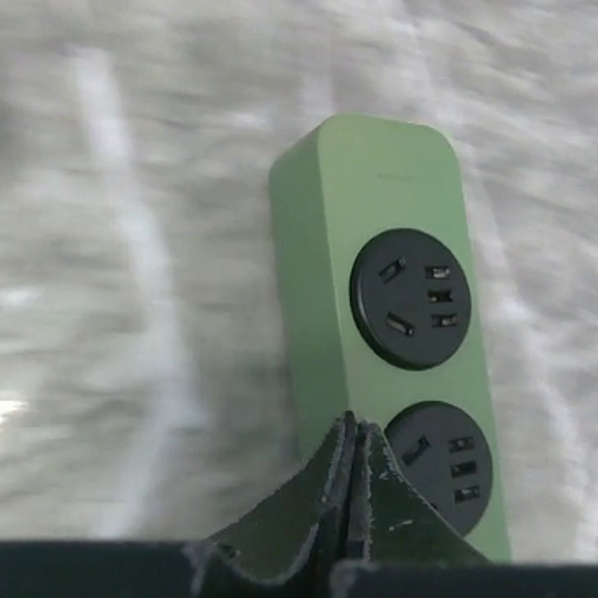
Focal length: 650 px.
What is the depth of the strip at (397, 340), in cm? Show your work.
True size ≈ 5.4 cm
Endpoints: (285, 355), (481, 330)
Apparent size = √((481 - 285)² + (355 - 330)²) = 198 px
Depth = focal length · true size / apparent size = 650 · 5.4 / 198 = 17.7 cm
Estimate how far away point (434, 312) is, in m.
0.166
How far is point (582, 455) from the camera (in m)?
0.224
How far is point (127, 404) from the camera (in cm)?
16.2
